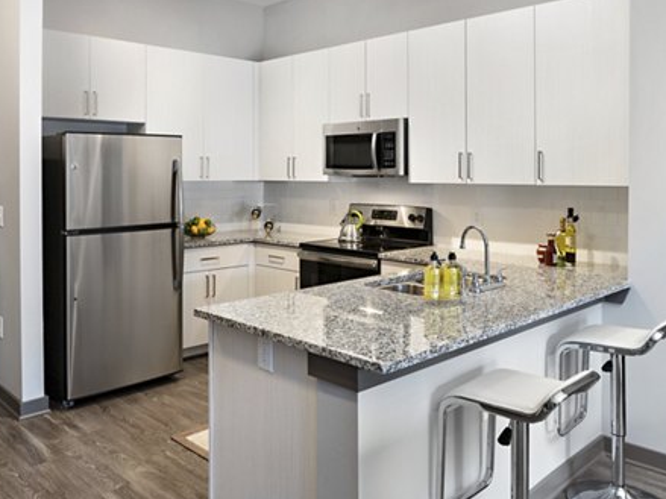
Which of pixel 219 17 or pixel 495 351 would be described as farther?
pixel 219 17

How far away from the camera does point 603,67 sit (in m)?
3.36

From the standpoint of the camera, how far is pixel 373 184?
494cm

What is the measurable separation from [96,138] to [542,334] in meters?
2.64

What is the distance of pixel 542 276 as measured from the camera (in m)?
3.22

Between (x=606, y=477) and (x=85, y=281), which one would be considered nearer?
(x=606, y=477)

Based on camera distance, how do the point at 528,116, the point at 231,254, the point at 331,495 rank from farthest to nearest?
the point at 231,254, the point at 528,116, the point at 331,495

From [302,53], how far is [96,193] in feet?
6.99

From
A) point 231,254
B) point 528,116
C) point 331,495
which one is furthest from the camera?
point 231,254

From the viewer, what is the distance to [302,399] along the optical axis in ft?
6.76

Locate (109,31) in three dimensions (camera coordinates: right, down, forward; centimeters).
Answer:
(-167, -164, 471)

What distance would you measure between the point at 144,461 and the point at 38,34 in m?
2.40

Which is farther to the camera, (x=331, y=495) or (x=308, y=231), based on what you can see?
(x=308, y=231)

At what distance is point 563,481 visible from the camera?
9.72ft

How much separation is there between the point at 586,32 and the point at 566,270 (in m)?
1.22

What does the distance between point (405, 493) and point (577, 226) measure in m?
2.33

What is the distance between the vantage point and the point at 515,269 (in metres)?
3.48

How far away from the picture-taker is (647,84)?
306 centimetres

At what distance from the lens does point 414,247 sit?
4.47m

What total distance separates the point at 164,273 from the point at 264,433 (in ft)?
7.11

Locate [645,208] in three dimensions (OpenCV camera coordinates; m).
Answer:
(1.44, -0.19, 3.10)

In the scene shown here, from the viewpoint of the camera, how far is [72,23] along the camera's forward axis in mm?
4522

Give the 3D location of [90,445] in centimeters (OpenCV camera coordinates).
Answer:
(-125, 101, 323)
